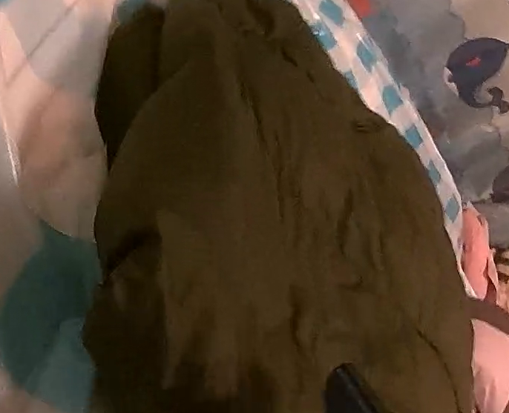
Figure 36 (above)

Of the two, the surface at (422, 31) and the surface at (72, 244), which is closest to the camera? That's the surface at (72, 244).
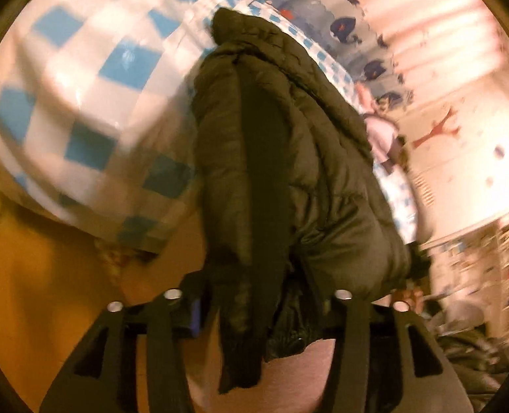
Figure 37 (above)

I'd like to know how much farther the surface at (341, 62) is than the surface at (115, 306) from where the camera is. Estimated 104.7 cm.
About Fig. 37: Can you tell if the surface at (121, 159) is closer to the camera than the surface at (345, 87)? Yes
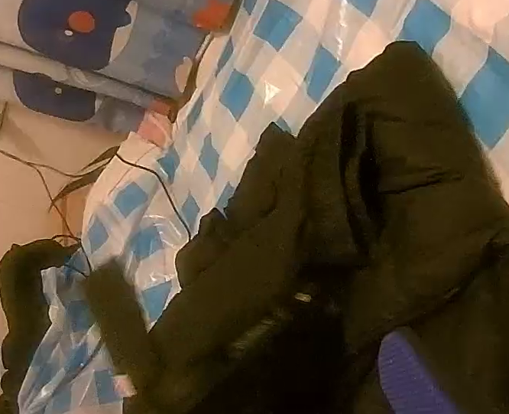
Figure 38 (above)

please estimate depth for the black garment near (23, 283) Around 81.5 cm.
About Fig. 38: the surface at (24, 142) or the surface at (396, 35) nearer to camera The nearer one is the surface at (396, 35).
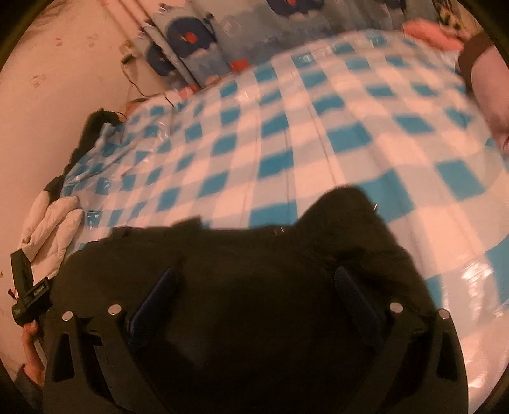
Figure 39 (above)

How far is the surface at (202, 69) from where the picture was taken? Close to 67.9 cm.
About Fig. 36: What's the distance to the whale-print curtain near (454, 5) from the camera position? That's 105.6 cm.
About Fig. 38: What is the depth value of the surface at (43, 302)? Close to 81.0 cm.
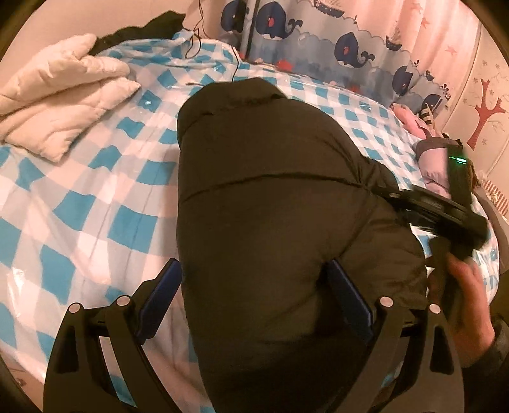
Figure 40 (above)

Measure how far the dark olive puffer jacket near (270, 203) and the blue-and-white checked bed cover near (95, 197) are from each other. Roughly 25.0 cm in a straight line.
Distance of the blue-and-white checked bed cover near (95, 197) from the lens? It's about 21.1 cm away.
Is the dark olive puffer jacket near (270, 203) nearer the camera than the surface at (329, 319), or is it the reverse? That would be the surface at (329, 319).
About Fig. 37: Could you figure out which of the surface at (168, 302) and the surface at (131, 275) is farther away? The surface at (131, 275) is further away.
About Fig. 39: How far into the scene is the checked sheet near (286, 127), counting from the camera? Roughly 32.4 cm from the viewpoint.
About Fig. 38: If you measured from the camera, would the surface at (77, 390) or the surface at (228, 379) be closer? The surface at (228, 379) is closest.
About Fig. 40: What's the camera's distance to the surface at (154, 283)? About 8.1 cm from the camera.
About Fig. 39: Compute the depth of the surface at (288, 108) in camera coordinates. About 35.1 cm from the camera.
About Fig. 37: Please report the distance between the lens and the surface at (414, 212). About 104.3 cm from the camera.
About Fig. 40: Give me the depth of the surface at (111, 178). Around 24.5 cm.
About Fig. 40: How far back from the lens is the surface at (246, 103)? Roughly 19.3 cm from the viewpoint.
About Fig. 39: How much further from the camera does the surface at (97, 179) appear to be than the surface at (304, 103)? 15.5 cm more distance.
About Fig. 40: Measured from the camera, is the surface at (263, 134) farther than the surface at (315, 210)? Yes
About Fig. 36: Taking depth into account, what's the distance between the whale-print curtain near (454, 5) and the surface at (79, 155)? It comes to 120.9 cm.
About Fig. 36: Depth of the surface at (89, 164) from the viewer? Around 16.0 cm.
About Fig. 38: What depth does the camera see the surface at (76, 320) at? The depth is 78.9 cm.
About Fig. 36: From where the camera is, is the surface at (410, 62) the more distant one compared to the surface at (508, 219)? No
